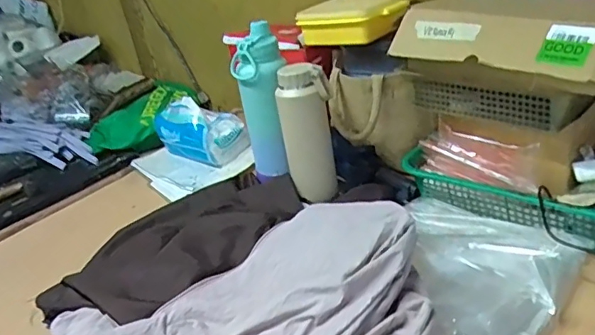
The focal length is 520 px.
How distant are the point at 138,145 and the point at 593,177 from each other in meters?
1.046

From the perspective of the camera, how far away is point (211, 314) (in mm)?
617

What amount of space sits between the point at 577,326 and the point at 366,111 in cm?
46.2

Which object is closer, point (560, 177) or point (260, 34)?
point (560, 177)

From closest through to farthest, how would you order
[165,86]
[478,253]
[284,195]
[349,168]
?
[478,253] < [284,195] < [349,168] < [165,86]

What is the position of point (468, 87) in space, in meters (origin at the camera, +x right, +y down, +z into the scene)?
(0.225, -0.105, 0.679)

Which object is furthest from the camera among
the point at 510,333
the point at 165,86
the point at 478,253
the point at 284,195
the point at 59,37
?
the point at 59,37

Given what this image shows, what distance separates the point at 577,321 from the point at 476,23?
14.09 inches

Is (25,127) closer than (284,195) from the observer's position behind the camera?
No

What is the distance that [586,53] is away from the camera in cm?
53.3

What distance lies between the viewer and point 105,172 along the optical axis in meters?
1.309

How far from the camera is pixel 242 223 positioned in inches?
29.80

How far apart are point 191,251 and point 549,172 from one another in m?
0.498

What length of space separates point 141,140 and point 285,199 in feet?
2.234

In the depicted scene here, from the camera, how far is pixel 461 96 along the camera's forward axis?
2.315 ft

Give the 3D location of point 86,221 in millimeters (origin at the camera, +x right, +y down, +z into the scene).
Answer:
(-454, 117, 1114)

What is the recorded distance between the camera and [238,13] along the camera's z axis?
55.04 inches

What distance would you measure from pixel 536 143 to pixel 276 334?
41.9 centimetres

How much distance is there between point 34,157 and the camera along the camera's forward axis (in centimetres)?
138.9

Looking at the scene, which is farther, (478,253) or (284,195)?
(284,195)

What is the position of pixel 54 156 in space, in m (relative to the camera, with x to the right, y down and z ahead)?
(-0.664, -0.030, 1.410)

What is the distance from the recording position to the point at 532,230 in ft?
2.286

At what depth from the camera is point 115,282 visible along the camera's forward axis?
705 millimetres
